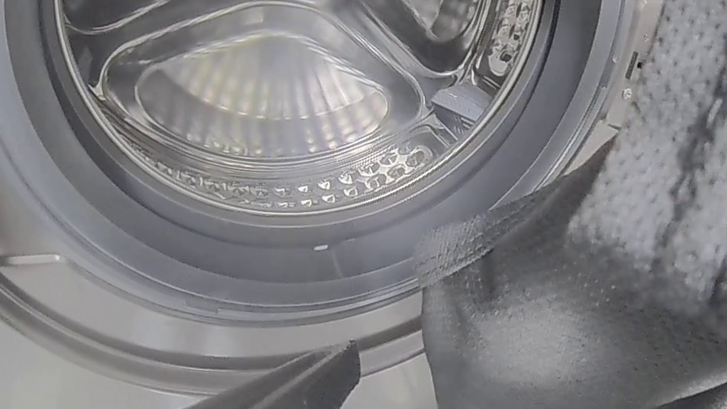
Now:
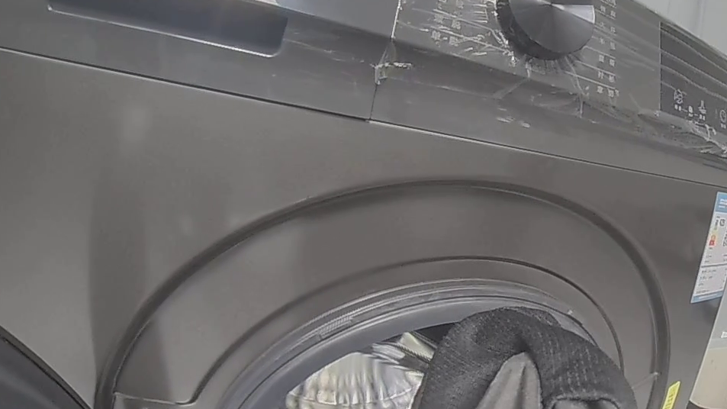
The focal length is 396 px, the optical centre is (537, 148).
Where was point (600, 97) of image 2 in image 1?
out of view
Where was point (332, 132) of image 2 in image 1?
out of view
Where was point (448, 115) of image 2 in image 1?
out of view
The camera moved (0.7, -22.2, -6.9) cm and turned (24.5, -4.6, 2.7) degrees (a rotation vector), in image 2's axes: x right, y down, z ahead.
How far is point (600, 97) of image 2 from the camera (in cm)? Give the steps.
Match in image 1: out of view, so can't triangulate
Estimated depth ≈ 24.7 cm
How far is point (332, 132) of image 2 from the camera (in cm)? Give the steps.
Match in image 1: out of view, so can't triangulate
Estimated depth ≈ 17.5 cm
